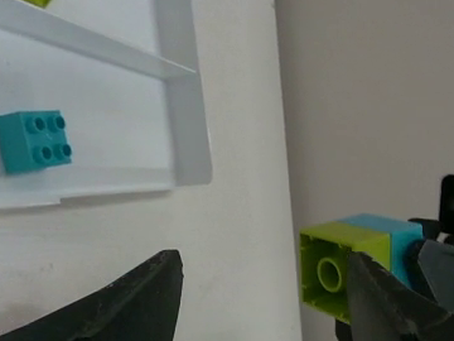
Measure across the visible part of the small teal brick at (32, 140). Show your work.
True span ≈ 3.2 cm
Opposite edges: (26, 111), (39, 170)
Apparent span = √((39 − 26)² + (170 − 111)²) = 60 px
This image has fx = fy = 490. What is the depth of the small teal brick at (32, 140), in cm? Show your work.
Distance from the camera = focal length × true span ÷ apparent span = 490 × 3.2 ÷ 60 = 26.1 cm
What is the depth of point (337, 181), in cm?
80.6
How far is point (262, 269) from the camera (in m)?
0.633
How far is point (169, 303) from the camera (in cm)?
13.7
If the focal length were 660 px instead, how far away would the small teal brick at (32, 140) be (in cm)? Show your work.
Distance from the camera = focal length × true span ÷ apparent span = 660 × 3.2 ÷ 60 = 35.2 cm
